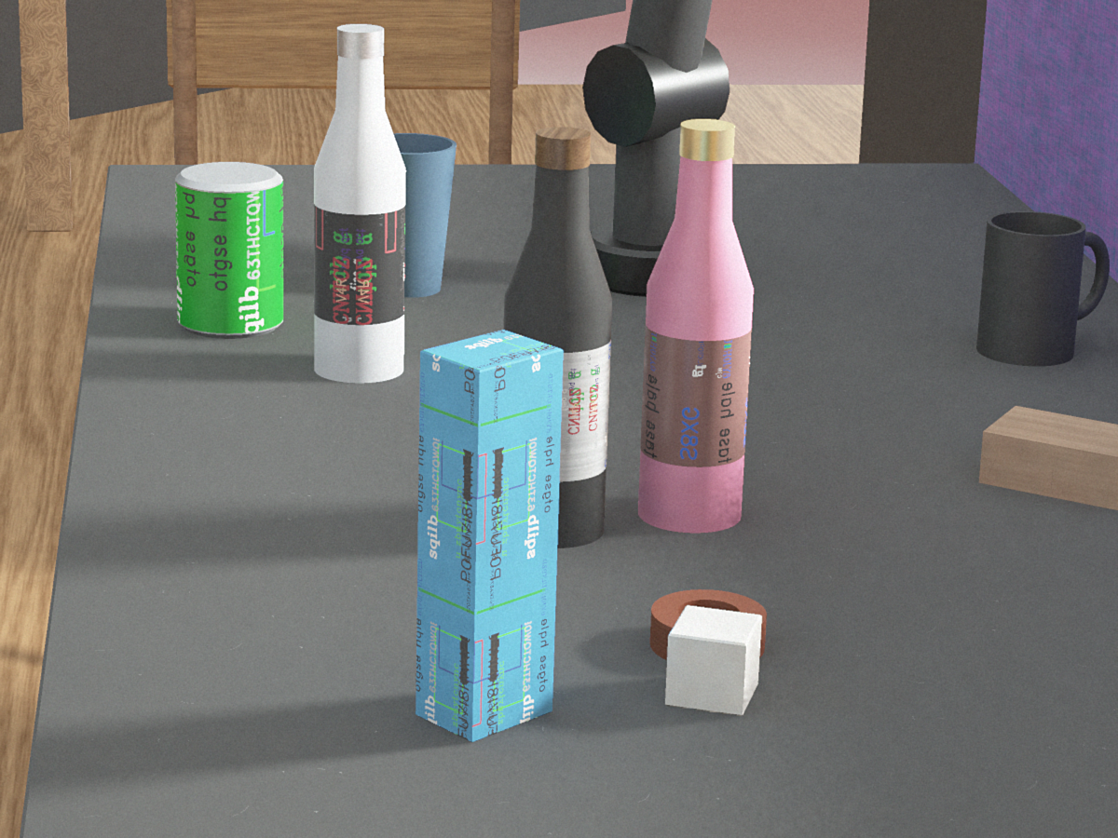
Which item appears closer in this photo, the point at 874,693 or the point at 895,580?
the point at 874,693

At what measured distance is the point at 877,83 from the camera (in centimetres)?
328.6

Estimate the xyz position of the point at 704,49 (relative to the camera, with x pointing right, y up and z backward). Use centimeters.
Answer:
(10.8, 27.3, -197.7)

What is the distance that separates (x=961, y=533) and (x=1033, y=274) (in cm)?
34.6

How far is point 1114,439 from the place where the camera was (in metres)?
1.607

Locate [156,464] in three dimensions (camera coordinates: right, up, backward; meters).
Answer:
(-0.243, -0.027, -1.614)

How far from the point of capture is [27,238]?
4871 millimetres

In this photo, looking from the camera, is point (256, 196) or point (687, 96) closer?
point (256, 196)

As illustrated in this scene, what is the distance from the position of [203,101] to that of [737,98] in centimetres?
123.0

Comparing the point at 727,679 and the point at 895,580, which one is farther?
the point at 895,580

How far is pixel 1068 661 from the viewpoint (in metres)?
1.373

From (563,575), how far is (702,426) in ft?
0.401

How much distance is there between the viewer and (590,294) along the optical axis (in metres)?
1.464

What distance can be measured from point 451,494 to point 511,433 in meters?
0.041

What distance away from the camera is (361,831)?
117.6 centimetres

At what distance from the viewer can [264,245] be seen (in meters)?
1.845

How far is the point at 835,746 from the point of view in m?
1.271

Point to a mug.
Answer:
(1036,287)

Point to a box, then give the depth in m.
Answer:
(487, 532), 1.233 m
